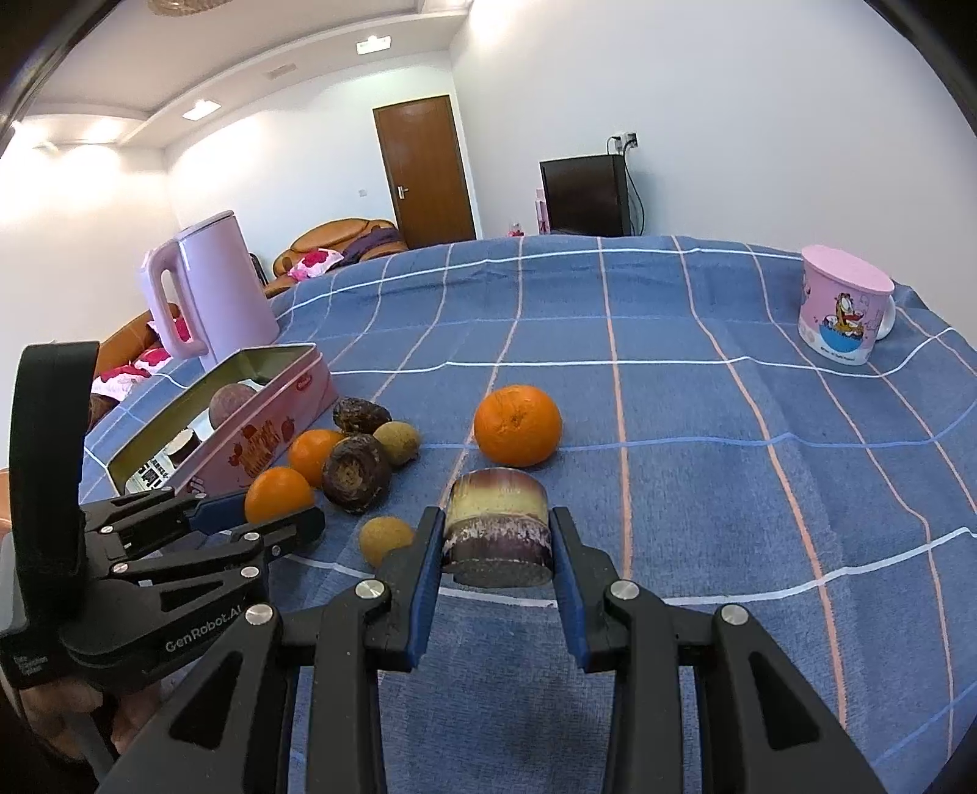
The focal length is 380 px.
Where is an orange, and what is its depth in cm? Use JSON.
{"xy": [517, 422], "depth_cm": 18.1}
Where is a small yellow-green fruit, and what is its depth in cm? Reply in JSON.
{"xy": [384, 533], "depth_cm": 14.9}
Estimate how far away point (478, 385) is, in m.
0.270
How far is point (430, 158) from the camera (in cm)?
346.5
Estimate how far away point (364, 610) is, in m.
0.067
